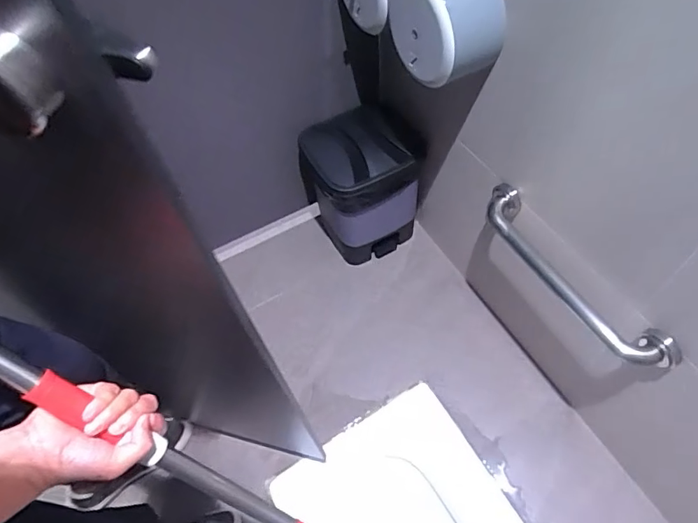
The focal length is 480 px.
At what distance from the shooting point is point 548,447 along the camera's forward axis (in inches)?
40.58

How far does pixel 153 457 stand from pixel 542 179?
30.45 inches

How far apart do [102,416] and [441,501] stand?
0.814 m

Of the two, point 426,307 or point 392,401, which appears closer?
point 392,401

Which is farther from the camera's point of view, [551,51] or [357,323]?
[357,323]

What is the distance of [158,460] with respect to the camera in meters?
0.505

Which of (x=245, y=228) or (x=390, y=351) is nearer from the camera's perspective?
(x=390, y=351)

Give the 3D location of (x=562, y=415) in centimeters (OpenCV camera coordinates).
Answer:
(48.2, 34.4, 107.0)

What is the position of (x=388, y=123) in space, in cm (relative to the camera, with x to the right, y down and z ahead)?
(10.4, -35.6, 119.9)

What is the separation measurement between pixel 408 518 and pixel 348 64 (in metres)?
1.032

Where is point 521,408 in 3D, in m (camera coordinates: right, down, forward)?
(0.395, 0.333, 1.090)

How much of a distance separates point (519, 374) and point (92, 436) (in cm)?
94.6

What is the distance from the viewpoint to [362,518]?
41.96 inches

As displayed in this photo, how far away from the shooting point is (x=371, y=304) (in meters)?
1.294

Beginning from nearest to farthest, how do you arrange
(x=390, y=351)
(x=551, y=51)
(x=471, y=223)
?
(x=551, y=51)
(x=390, y=351)
(x=471, y=223)

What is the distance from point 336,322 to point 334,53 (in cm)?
67.5

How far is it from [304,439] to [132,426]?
0.593 metres

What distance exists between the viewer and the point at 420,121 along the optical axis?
3.887 feet

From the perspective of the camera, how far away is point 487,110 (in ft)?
2.887

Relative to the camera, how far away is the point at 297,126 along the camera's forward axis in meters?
1.310

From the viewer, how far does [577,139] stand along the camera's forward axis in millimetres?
814

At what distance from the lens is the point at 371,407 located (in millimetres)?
1129

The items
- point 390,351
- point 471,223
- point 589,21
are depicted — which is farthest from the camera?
point 471,223
